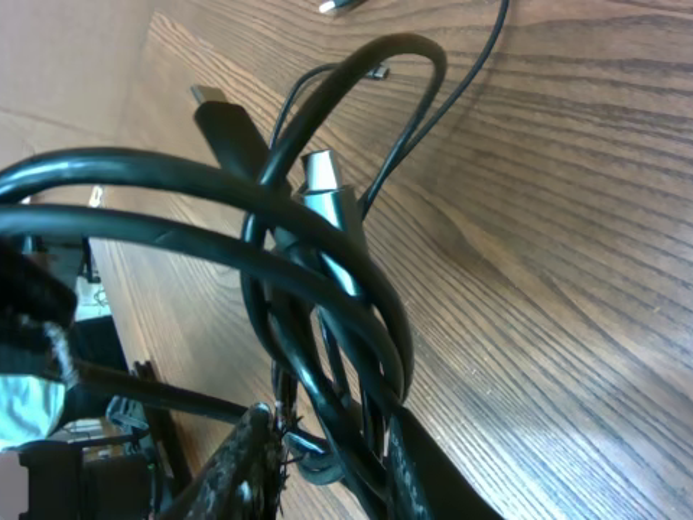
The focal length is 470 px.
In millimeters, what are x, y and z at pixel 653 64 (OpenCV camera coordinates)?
(133, -85, 202)

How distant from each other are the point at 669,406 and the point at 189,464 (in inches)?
16.92

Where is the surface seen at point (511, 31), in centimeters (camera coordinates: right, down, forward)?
(9.1, -12.6, 25.6)

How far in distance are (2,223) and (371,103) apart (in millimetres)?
292

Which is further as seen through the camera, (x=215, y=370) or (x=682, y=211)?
(x=215, y=370)

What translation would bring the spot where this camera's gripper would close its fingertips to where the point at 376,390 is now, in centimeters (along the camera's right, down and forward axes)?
(0.7, -0.7, 0.2)

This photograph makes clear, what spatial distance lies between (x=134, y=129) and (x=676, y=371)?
762mm

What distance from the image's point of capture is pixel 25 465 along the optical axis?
14.16 inches

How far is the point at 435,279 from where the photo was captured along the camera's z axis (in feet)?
0.900

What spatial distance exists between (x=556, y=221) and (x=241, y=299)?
0.955 ft

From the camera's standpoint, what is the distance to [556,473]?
213mm

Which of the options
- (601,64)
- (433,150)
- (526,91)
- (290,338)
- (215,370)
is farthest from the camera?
(215,370)

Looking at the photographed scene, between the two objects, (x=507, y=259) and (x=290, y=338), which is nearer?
(x=290, y=338)

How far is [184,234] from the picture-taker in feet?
0.230

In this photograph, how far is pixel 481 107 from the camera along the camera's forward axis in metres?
0.264

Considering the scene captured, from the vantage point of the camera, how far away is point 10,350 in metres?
0.080

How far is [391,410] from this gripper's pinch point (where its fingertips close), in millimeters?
12

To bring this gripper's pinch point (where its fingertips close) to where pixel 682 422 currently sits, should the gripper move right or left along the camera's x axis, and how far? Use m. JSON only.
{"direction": "right", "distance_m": 0.131}

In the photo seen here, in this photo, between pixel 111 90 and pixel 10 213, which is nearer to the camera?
pixel 10 213

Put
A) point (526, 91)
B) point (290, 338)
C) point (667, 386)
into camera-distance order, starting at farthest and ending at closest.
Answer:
1. point (526, 91)
2. point (667, 386)
3. point (290, 338)

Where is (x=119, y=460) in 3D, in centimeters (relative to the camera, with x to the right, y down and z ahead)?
(-21.6, 19.0, 43.9)

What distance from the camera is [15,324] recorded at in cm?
7.9

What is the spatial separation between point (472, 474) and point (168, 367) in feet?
1.311

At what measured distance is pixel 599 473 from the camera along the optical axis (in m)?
0.200

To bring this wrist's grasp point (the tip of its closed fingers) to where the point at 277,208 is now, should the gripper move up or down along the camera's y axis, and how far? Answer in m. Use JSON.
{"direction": "up", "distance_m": 0.043}

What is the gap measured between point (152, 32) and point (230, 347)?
563 mm

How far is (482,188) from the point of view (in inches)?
10.16
